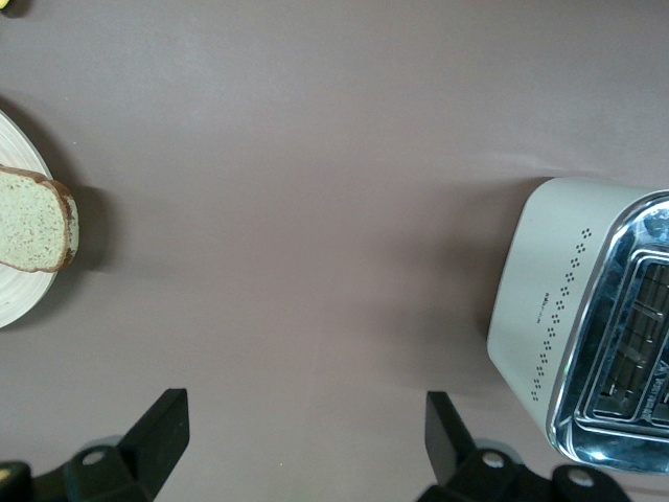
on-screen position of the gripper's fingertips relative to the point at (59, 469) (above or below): above
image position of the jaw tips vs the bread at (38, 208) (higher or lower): lower
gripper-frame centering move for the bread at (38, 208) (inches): 12 to the left, then 3 up
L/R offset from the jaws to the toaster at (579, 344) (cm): 21 to the right
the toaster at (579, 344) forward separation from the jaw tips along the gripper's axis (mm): 160
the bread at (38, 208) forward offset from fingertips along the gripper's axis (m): 0.28
